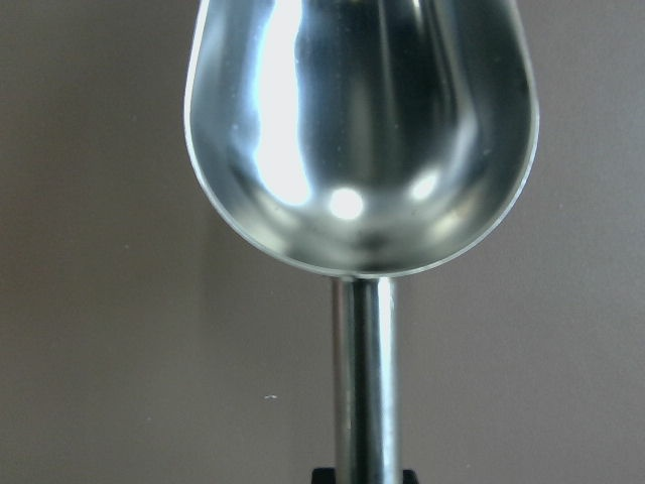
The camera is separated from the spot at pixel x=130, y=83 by 25.9 cm.
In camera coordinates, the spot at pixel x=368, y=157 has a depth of 12.8 cm.
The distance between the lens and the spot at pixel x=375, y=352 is 10.1 cm.
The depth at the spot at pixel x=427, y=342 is 25.2 cm.
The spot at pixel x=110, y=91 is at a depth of 25.9 cm.
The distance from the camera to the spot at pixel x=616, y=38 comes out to 25.3 cm.
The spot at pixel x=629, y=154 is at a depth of 25.2 cm.
